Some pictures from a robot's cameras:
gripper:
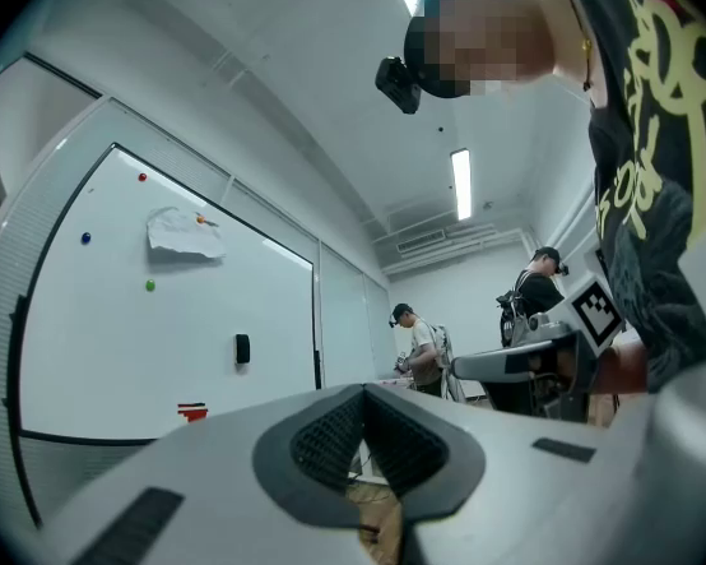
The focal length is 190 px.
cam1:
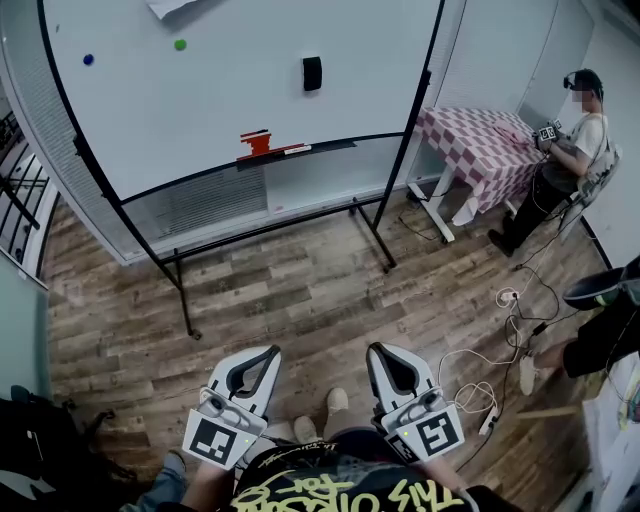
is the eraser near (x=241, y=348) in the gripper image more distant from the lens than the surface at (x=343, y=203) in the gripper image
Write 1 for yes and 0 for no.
0
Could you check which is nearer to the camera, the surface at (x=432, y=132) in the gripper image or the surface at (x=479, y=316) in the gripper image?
the surface at (x=432, y=132) in the gripper image
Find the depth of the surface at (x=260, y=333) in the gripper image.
2.4 feet
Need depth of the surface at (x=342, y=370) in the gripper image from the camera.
6.2 feet
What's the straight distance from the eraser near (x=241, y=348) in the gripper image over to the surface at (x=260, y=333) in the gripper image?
0.4 feet
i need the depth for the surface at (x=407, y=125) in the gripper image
6.7 feet
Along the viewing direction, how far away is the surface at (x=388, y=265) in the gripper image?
13.5 feet
